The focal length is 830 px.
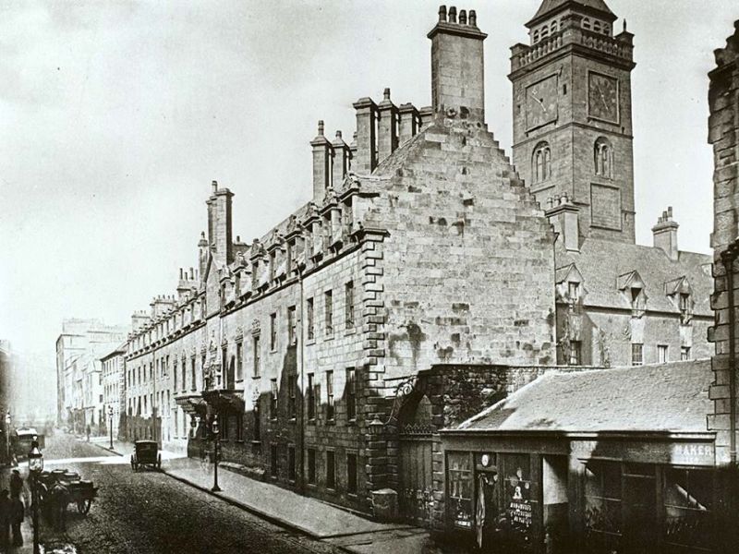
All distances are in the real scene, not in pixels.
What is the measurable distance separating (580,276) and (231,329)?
18.4 metres

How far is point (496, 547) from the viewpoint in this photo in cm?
1889

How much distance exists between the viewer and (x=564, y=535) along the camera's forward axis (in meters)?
17.4

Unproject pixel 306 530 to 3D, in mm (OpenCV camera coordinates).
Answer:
(-1762, 7060, 23157)

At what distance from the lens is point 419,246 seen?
89.5 ft

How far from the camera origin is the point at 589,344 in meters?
41.0

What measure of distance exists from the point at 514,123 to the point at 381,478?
163 feet

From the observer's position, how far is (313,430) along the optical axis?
31767 mm

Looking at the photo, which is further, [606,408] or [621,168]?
[621,168]

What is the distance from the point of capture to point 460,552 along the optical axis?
19.5m

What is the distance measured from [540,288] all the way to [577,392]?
8.67 m

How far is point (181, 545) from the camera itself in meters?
21.1

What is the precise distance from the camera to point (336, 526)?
23922 mm

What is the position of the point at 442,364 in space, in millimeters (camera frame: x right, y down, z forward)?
(1975, 2348, 22374)

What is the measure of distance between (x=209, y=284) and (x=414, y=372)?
2676 centimetres

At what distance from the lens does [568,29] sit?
213ft

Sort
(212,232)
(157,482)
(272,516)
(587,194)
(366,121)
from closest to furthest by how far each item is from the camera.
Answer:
(272,516)
(366,121)
(157,482)
(212,232)
(587,194)

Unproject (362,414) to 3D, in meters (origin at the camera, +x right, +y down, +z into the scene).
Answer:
(-0.22, 4.42, 26.80)

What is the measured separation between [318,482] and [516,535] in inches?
539

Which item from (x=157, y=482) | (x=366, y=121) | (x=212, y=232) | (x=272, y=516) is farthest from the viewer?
(x=212, y=232)

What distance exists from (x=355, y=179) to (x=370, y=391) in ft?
22.3

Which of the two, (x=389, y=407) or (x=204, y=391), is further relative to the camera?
(x=204, y=391)

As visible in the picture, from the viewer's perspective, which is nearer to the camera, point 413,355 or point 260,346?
point 413,355
